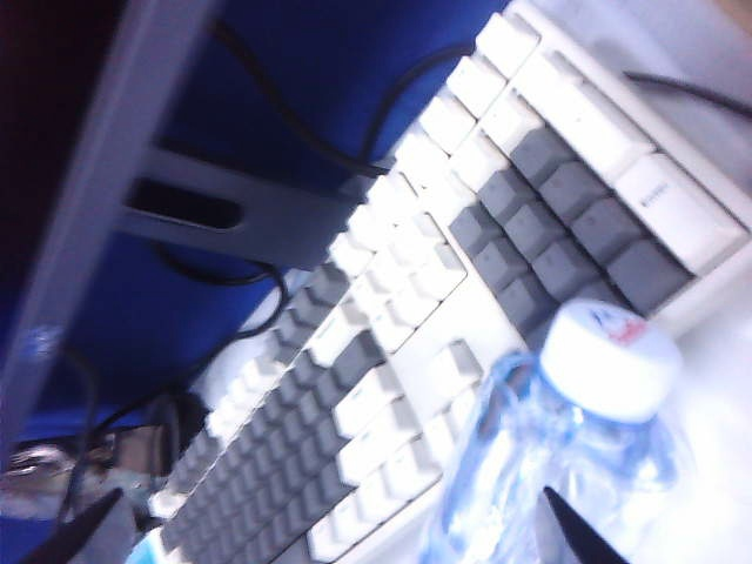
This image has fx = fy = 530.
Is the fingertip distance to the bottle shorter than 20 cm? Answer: Yep
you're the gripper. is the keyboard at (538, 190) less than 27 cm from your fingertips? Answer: Yep
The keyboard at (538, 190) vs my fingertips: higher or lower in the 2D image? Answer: Higher
